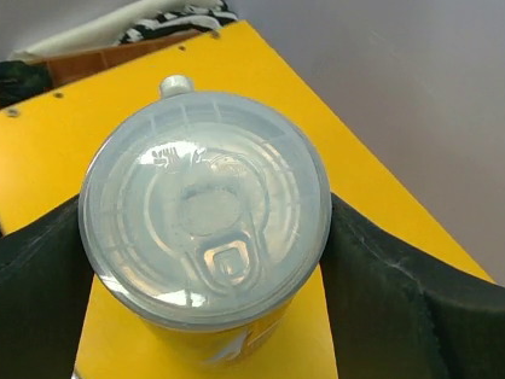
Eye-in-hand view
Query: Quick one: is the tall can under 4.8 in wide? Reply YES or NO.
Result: YES
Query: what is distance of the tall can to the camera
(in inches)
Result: 4 in
